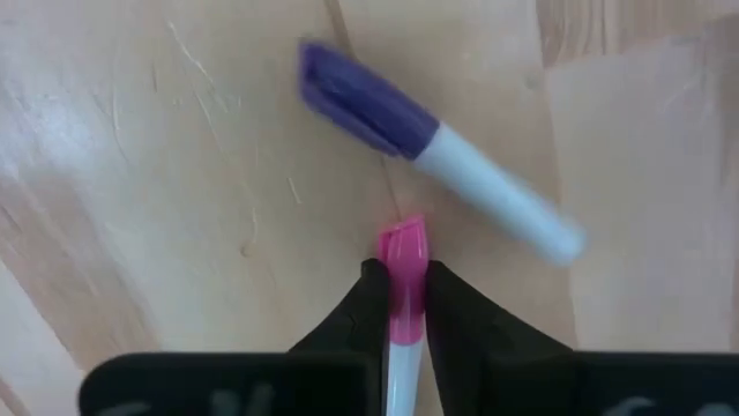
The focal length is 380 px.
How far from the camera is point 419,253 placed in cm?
10.0

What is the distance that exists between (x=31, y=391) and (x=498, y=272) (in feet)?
0.607

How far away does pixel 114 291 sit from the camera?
0.127 m

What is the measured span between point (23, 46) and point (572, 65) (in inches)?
5.63

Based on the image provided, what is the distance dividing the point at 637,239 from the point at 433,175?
6.1 cm

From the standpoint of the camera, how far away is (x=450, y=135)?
9.5cm

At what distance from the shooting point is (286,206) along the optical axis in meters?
0.109

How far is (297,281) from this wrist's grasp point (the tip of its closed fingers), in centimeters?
3.5

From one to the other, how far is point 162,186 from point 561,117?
0.370 ft

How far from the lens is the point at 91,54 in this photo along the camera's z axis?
0.326 ft

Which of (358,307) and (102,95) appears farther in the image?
(102,95)

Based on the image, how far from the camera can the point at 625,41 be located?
0.283ft

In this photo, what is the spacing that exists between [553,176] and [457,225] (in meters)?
0.028

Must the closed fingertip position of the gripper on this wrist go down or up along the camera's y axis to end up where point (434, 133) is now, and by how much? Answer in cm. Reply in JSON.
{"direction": "up", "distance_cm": 3.8}

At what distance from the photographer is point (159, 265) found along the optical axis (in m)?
0.121

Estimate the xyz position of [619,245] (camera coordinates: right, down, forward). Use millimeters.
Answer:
(70, 10, 104)

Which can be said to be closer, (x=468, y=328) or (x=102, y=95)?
(x=468, y=328)

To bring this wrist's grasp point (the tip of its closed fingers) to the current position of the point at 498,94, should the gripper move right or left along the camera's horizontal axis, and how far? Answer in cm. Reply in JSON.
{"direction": "right", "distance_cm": 2.1}

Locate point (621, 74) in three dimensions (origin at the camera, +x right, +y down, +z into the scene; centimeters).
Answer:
(6.0, -3.3, 8.9)

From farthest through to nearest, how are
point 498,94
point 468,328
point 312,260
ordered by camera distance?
1. point 312,260
2. point 498,94
3. point 468,328

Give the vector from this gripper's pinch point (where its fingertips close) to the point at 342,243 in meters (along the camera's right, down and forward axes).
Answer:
(-0.019, -0.009, 0.003)

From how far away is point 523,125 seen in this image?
0.095m

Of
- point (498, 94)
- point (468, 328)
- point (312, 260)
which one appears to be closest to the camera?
point (468, 328)

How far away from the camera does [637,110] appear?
0.300ft

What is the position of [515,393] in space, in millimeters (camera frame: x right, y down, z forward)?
(20, 25, 50)

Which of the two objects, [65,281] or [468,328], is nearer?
[468,328]

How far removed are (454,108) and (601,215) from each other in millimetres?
50
